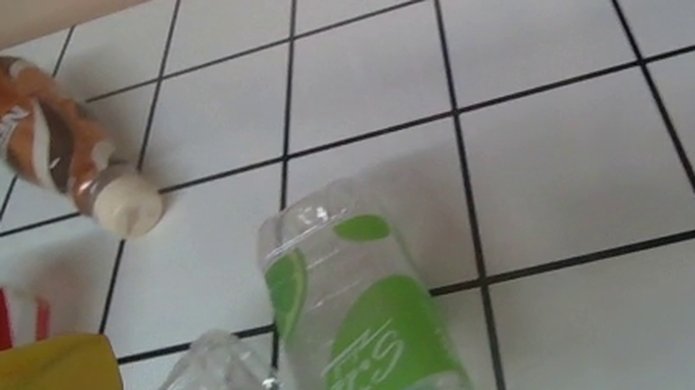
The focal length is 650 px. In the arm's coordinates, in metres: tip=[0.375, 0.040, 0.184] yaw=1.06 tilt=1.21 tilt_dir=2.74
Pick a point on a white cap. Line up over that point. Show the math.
White cap: pixel (127, 208)
Spot straight below the gripper: below the image
Gap right in the image ≈ -0.209 m
Gap up in the image ≈ 0.162 m
Image right, in the arm's axes = (cos(yaw), sin(yaw)) = (cos(1.06), sin(1.06)) = (0.489, 0.872)
Image up, in the arm's axes = (-sin(yaw), cos(yaw)) = (-0.872, 0.489)
Move = gap right × image right + gap up × image up = -0.209 × (0.489, 0.872) + 0.162 × (-0.872, 0.489) = (-0.243, -0.103) m
Target = tip + move = (0.375, 0.040) + (-0.243, -0.103) = (0.132, -0.063) m
Distance to move = √((-0.243)² + (-0.103)²) = 0.264 m
Lined up to begin with (within 0.02 m)? 0.264 ≥ 0.02, so no
